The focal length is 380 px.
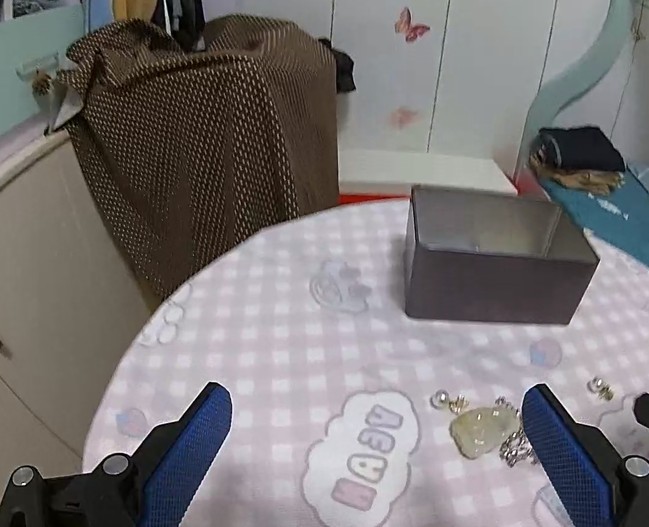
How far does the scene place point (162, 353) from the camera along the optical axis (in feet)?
0.848

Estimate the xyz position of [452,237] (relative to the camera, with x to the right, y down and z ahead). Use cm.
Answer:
(11.7, -2.5, 33.2)

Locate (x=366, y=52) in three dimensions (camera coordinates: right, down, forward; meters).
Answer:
(0.127, -0.750, 1.178)

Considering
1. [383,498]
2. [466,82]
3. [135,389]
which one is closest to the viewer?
[383,498]

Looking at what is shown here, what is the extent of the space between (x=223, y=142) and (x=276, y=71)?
0.164m

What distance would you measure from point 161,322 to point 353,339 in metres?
0.155

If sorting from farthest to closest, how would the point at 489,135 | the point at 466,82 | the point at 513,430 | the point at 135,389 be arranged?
the point at 489,135
the point at 466,82
the point at 135,389
the point at 513,430

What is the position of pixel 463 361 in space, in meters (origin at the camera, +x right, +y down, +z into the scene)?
(0.096, 0.068, 0.243)

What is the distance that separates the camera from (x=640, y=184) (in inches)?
44.88

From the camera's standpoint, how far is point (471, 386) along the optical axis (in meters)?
0.226

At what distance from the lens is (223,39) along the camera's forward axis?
978mm

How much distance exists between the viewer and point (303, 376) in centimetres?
24.1

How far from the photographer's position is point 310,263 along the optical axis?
1.104ft

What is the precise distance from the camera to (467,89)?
1206 millimetres

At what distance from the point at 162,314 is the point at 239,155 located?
418mm

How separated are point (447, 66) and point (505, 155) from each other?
43.3 centimetres

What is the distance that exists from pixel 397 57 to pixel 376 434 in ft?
4.262

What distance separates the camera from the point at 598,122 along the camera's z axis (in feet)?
3.776

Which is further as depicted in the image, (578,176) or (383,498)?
(578,176)

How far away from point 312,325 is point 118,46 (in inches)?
34.66

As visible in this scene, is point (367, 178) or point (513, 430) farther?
point (367, 178)

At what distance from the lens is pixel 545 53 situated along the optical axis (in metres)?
1.052

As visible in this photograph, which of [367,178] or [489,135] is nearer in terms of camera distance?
[367,178]
